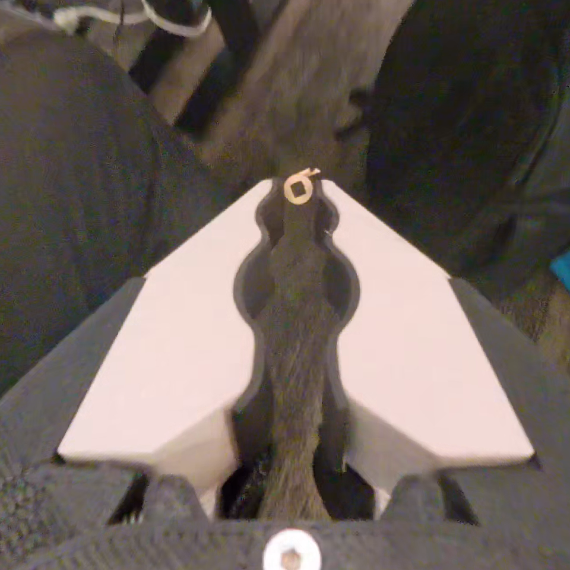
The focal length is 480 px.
Which is the closer of the two, the surface at (274, 562) or the surface at (0, 193)?
the surface at (274, 562)

What depth does the camera see the surface at (100, 383) at, in mm?
around 76 millimeters

nearer the camera? the surface at (310, 159) or the surface at (393, 282)
the surface at (393, 282)

Depth to the surface at (215, 390), please. In mm, please.
around 74 millimeters

Compute the depth of the surface at (471, 355) in camera coordinates. In mm, please.
around 79 millimeters

Judging from the image, how far is the surface at (0, 193) from the surface at (215, 390), in mm?
around 287 millimeters

